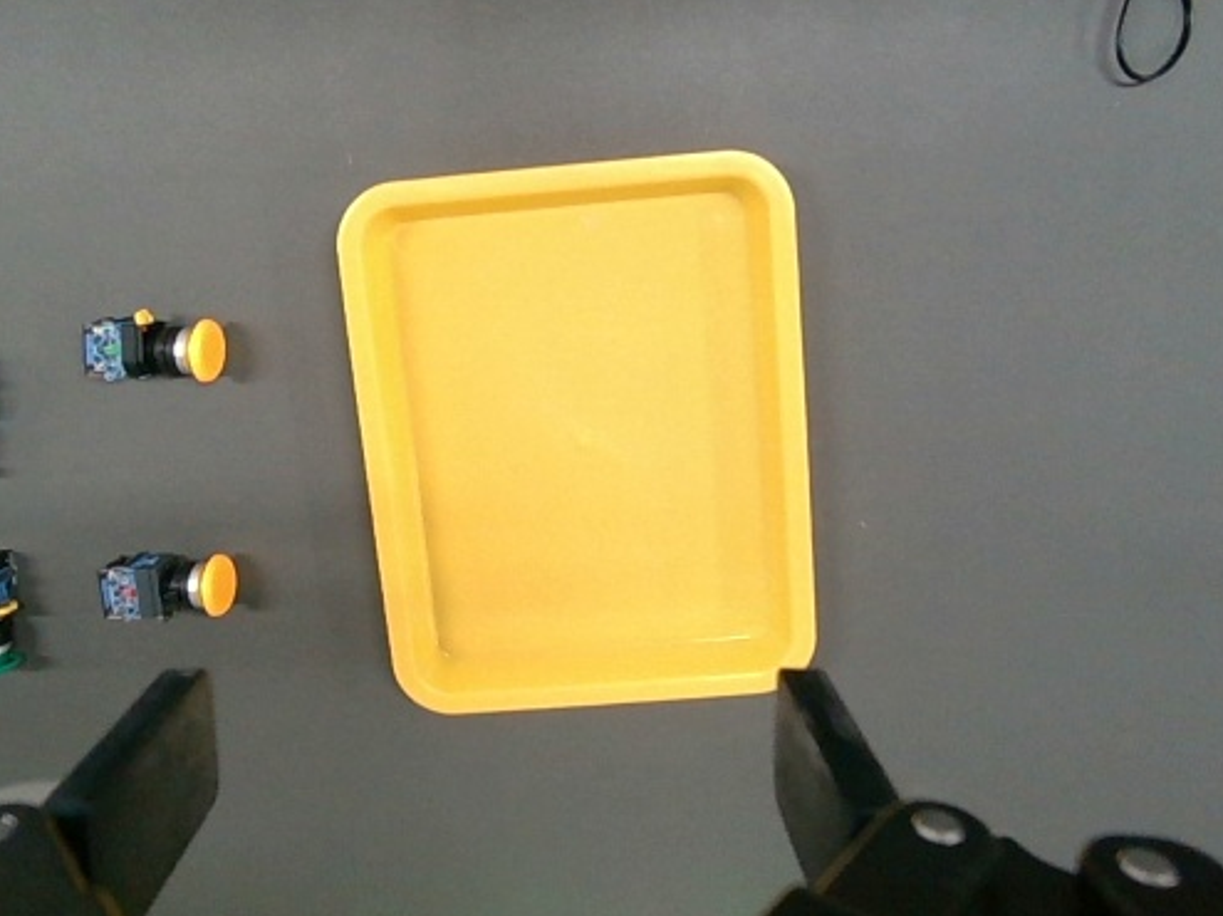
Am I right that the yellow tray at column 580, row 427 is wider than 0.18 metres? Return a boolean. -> true
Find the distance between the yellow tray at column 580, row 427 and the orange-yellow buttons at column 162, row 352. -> ~0.260 metres
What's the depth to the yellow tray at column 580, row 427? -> ~0.602 metres
